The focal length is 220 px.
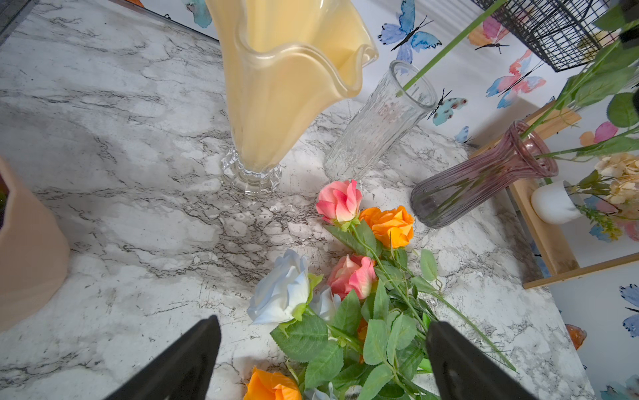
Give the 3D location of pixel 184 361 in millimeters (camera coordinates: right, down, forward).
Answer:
(-47, 50, 76)

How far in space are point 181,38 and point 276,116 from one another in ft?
1.120

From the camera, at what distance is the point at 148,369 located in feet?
0.221

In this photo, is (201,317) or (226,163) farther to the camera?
(226,163)

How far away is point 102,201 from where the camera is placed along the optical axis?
0.253m

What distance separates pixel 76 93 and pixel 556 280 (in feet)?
2.954

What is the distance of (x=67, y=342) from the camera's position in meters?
0.204

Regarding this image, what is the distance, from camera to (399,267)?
340 millimetres

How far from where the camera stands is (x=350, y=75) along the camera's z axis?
175mm

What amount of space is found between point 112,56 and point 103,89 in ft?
0.201

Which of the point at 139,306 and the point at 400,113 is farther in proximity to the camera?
the point at 400,113

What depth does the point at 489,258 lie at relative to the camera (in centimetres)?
52.6

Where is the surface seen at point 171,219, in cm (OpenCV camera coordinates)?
(-18.5, 1.7, 27.5)

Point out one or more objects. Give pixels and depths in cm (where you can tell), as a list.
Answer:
- purple vase [483, 173]: 36.5 cm
- clear vase [380, 118]

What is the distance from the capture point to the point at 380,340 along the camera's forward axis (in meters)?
0.228

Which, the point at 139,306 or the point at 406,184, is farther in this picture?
the point at 406,184

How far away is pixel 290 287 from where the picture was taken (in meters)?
0.204

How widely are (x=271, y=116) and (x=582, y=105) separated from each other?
446 mm
